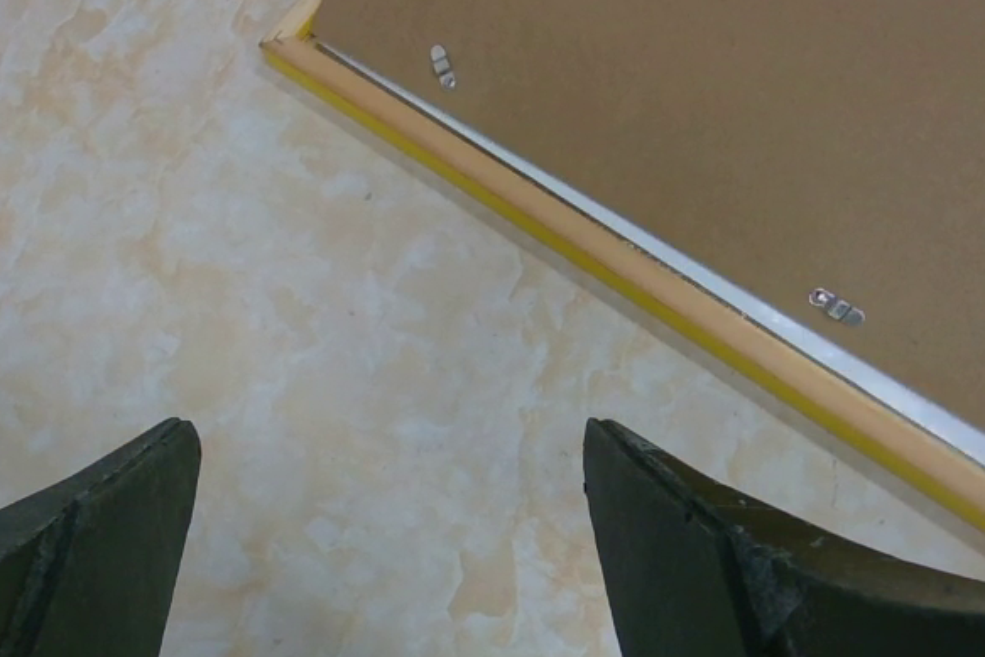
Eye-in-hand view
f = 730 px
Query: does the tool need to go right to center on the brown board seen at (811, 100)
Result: yes
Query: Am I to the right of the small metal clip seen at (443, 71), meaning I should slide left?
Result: no
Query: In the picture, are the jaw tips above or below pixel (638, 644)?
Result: above
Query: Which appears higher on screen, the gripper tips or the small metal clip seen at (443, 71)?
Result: the small metal clip seen at (443, 71)
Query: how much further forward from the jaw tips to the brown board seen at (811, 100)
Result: 18.5 cm
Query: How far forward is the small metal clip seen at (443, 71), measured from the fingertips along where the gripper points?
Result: 26.9 cm
